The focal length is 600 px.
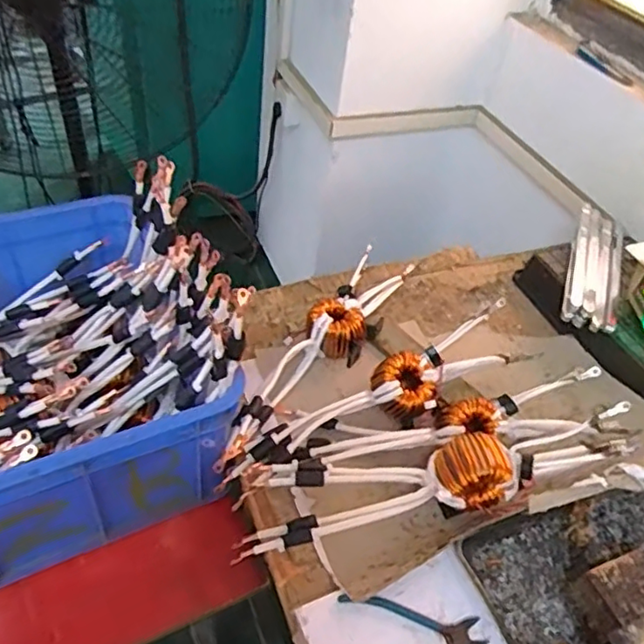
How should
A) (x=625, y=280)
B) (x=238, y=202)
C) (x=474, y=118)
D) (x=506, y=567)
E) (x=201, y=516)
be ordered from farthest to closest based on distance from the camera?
(x=238, y=202) > (x=474, y=118) > (x=625, y=280) > (x=201, y=516) > (x=506, y=567)

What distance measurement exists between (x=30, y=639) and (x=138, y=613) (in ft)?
0.371

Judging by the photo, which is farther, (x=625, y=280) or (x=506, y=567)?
(x=625, y=280)

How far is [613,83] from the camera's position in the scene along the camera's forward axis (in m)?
1.162

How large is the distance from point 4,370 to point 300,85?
1.064 meters

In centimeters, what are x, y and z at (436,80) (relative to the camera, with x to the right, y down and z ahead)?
(26.2, -54.8, 138.6)

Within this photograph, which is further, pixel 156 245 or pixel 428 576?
pixel 156 245

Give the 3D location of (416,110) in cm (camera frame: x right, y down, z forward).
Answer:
(22.3, -49.5, 142.6)

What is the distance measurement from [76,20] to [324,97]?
21.11 inches

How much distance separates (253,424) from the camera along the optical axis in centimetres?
75.2

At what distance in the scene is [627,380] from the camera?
0.858 m

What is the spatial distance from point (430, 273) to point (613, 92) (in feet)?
1.695

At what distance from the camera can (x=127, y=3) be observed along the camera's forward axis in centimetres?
113.4

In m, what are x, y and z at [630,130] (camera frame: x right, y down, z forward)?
(0.583, -0.360, 1.146)

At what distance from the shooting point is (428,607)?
615 millimetres

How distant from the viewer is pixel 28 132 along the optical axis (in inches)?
56.61

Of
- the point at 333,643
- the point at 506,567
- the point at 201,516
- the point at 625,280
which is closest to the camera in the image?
the point at 333,643

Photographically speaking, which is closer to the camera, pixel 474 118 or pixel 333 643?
pixel 333 643

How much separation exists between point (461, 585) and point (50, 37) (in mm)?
1196

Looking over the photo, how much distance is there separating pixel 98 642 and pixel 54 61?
1.095 metres

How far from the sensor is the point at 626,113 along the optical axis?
1145 millimetres

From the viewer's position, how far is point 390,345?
924mm

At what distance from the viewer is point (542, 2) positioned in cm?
136.3
